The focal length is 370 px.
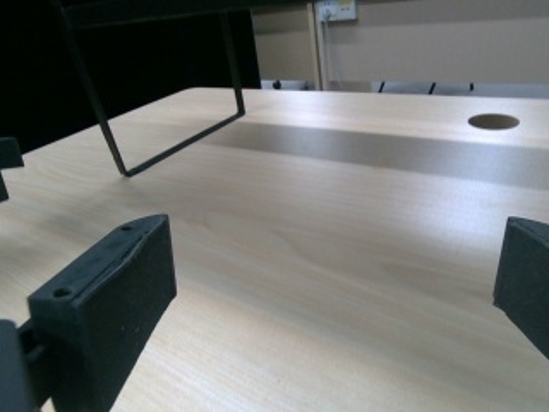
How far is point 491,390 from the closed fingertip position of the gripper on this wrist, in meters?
0.11

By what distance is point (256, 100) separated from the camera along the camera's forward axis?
22.03 inches

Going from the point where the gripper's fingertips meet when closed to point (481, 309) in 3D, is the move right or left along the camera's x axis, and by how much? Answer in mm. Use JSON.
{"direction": "right", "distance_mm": 91}

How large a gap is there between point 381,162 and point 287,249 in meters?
0.14

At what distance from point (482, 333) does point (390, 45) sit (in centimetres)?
137.3

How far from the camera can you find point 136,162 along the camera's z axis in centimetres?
41.4

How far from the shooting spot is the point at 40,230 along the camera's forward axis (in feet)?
1.07

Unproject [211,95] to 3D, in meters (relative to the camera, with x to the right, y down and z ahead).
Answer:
(-0.100, -0.178, 0.609)

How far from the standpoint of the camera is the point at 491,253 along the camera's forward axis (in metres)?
0.22

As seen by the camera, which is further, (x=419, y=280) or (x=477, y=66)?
(x=477, y=66)

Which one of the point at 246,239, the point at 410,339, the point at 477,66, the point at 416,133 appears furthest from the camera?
the point at 477,66

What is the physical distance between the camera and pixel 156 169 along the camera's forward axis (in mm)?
393

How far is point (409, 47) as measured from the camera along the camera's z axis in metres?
1.31

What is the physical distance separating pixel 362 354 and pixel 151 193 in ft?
0.81

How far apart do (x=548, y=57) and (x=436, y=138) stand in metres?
1.11

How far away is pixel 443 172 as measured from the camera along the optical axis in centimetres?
30.8

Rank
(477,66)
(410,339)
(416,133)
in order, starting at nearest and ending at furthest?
(410,339) < (416,133) < (477,66)

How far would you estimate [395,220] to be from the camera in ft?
0.85

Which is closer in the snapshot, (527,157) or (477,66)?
(527,157)

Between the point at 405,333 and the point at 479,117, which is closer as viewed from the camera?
the point at 405,333

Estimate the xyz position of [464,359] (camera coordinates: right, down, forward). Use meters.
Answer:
(0.085, 0.069, 0.162)

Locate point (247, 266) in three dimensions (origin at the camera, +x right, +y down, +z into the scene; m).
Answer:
(-0.017, 0.039, 0.242)

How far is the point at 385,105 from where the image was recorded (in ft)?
1.55

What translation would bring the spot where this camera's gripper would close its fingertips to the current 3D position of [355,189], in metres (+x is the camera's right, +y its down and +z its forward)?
(0.051, -0.020, 0.190)

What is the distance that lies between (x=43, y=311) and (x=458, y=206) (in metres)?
0.27

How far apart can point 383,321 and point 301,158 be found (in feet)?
0.68

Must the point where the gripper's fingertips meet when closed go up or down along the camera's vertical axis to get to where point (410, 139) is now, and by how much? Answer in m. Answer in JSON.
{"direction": "up", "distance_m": 0.074}
